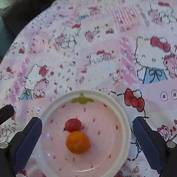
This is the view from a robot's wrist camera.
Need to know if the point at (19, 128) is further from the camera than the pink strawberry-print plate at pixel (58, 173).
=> Yep.
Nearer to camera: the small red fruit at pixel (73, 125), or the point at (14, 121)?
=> The small red fruit at pixel (73, 125).
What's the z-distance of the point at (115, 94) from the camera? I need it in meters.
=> 0.249 meters.
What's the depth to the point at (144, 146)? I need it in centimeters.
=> 8.5 centimeters.
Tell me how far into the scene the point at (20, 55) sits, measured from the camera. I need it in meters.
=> 0.427 meters.
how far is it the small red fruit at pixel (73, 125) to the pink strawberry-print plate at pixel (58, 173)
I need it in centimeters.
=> 10.2 centimeters.
